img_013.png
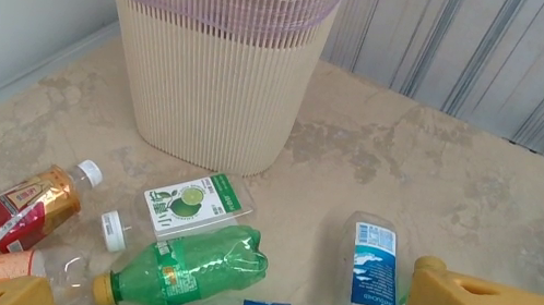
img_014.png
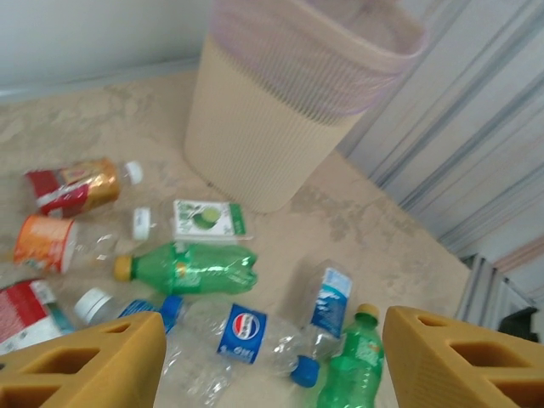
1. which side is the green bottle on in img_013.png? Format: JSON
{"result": "left"}
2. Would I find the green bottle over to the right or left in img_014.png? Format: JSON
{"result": "left"}
